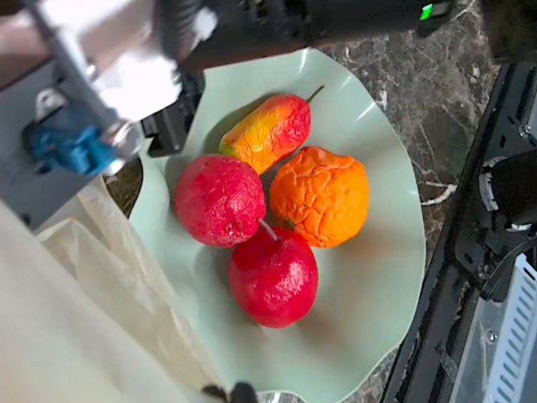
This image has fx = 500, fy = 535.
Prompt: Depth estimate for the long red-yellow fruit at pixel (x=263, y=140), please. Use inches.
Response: approx. 13.7 inches

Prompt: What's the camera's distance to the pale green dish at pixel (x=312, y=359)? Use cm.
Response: approx. 31.3 centimeters

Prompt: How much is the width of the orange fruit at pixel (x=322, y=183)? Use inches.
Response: approx. 2.5 inches

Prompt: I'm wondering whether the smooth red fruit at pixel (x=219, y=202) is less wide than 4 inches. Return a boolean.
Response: true

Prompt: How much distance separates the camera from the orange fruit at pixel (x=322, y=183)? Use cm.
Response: approx. 33.4 centimeters

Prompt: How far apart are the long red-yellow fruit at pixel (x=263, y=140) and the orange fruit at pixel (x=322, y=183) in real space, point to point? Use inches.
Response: approx. 1.9 inches

